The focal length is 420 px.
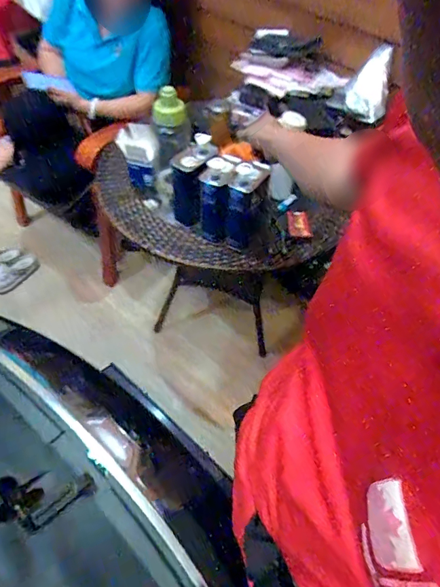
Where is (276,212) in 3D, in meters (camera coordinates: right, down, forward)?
(0.158, -0.227, 1.172)

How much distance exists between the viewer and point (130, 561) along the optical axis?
2.156 ft

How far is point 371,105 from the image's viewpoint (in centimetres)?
121.8

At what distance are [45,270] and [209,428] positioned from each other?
104.0cm

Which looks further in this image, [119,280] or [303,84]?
[119,280]

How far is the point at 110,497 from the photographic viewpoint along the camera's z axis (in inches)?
27.94

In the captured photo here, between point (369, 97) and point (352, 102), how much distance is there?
48 millimetres

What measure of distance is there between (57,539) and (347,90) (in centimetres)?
131.3

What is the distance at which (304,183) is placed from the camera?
1186 millimetres

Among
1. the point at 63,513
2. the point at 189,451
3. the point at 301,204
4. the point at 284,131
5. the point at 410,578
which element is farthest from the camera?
the point at 301,204

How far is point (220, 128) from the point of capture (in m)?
1.205

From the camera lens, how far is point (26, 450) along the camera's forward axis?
2.365 ft

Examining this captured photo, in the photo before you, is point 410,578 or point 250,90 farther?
point 250,90

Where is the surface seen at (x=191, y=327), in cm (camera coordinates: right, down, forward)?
(-12.2, 14.8, 179.7)

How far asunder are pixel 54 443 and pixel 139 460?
0.160 meters

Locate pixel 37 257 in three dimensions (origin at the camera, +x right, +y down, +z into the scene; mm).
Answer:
(-839, -163, 1902)

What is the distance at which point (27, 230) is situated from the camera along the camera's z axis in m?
1.898

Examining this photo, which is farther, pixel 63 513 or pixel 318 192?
pixel 318 192

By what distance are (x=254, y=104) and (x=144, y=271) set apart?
957mm

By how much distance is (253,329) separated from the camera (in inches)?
72.36

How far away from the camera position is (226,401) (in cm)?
176.3

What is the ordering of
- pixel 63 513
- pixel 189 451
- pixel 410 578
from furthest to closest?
pixel 189 451 → pixel 63 513 → pixel 410 578

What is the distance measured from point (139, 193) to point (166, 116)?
26.7 centimetres
